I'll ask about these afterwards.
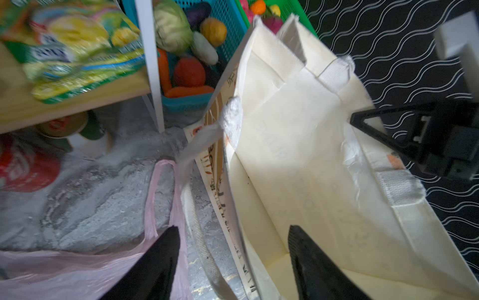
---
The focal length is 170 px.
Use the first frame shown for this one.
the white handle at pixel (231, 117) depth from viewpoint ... 131 millimeters
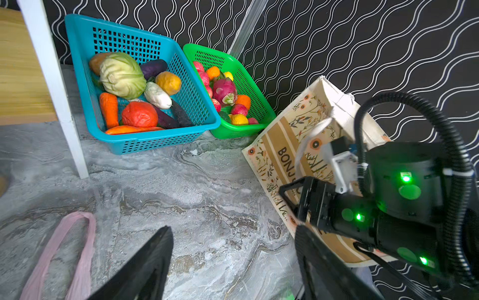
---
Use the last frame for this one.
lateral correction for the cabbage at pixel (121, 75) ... left
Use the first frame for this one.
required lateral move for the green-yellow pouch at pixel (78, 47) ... left
